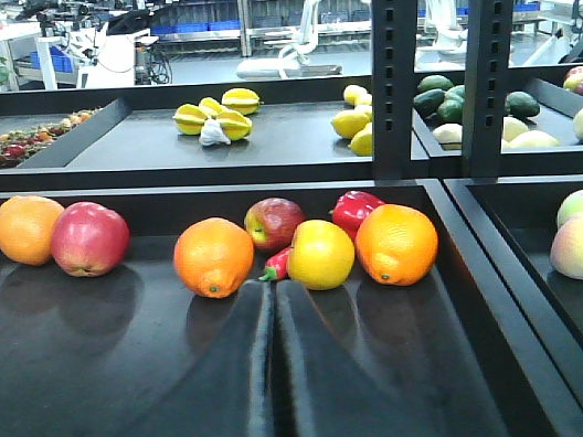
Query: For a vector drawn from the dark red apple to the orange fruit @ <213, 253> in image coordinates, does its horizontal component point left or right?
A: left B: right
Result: B
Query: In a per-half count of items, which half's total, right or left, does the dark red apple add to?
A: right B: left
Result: B
